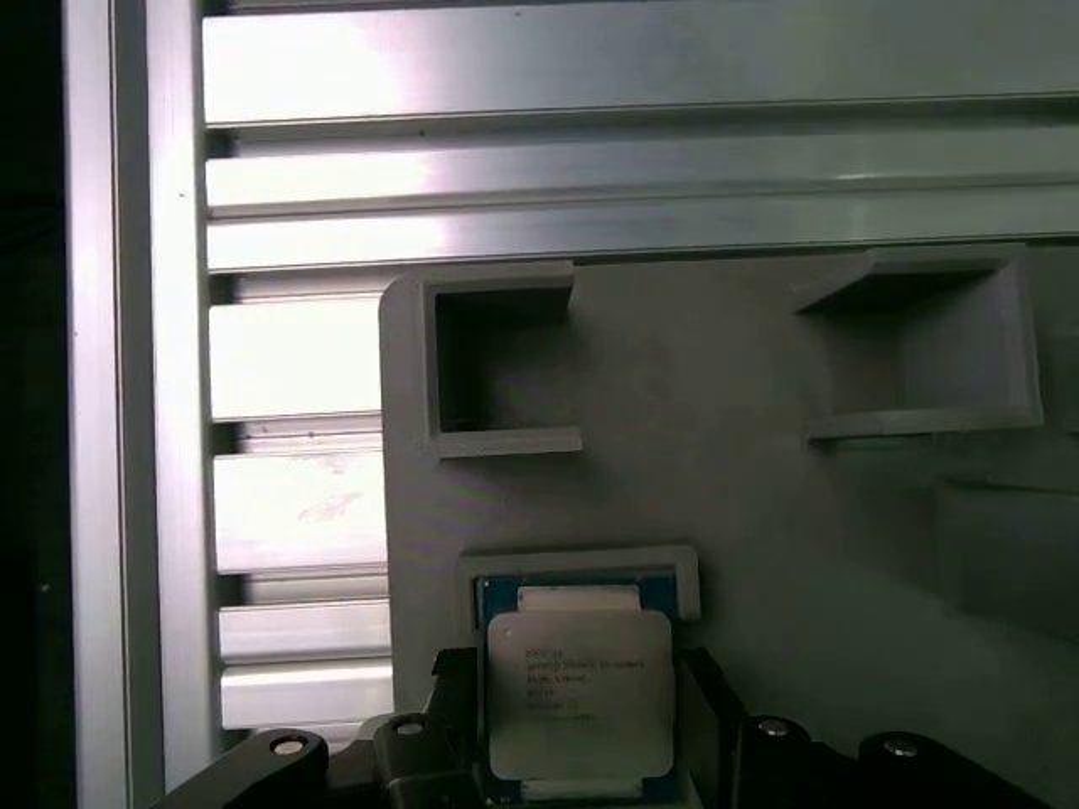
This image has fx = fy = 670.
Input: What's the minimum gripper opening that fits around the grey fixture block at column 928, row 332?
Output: Around 1.8 in.
